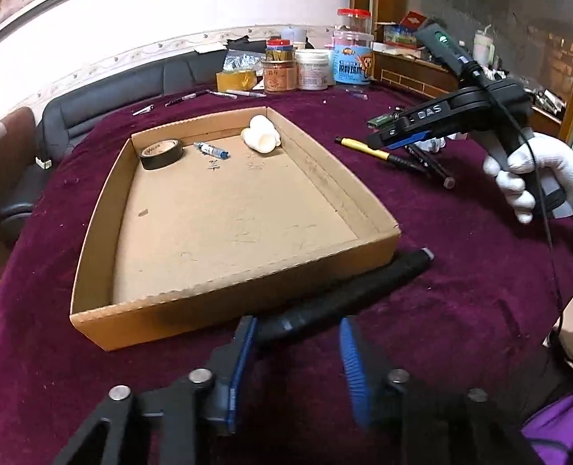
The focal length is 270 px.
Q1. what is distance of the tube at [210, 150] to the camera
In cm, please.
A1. 31.4 cm.

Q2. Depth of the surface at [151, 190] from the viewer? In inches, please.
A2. 10.5 in.

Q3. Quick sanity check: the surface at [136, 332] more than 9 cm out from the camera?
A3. Yes.

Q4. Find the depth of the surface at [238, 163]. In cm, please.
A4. 29.9 cm.

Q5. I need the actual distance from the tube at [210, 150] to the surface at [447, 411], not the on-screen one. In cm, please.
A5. 32.9 cm.

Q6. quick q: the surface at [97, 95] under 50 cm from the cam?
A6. No.

